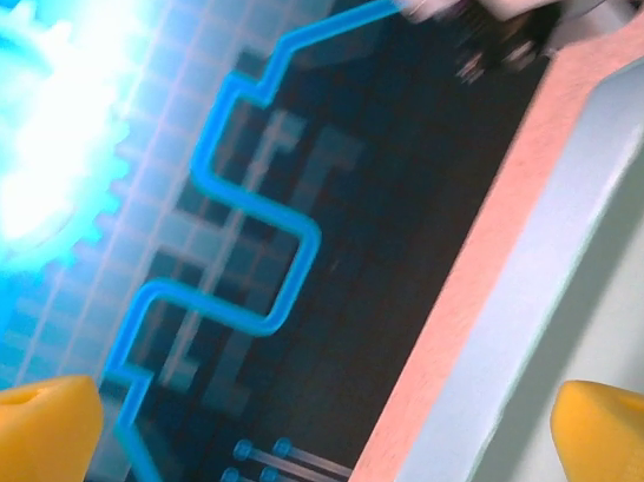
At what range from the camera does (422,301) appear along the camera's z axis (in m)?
0.495

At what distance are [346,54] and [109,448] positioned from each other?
0.486 meters

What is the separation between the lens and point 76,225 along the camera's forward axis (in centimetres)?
45.8

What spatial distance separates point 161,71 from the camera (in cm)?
44.2

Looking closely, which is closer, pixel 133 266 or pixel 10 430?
pixel 10 430

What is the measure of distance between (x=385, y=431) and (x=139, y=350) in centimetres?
27.1

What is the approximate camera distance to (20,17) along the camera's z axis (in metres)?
0.424

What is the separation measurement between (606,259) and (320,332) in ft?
0.943

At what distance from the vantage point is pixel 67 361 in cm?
47.9

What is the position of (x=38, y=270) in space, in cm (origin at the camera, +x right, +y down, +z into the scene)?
(-28.9, 3.0, 46.3)

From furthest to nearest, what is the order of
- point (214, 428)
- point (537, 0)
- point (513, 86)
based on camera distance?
point (214, 428)
point (513, 86)
point (537, 0)

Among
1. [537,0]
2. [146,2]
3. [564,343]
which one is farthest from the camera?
[146,2]

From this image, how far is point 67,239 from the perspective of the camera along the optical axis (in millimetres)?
460

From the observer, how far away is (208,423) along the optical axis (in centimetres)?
50.0

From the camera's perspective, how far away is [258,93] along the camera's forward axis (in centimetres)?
45.2

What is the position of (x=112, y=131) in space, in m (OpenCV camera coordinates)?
(-0.207, -0.108, 0.447)

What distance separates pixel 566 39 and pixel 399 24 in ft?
1.244

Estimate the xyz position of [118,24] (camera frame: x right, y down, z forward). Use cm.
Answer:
(-19.5, -20.8, 43.2)

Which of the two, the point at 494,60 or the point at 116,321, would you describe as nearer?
the point at 494,60

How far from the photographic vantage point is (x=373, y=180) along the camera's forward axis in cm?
47.3

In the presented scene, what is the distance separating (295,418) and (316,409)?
0.084 feet

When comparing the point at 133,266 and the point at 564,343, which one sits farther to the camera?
the point at 133,266

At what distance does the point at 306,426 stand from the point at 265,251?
199 mm
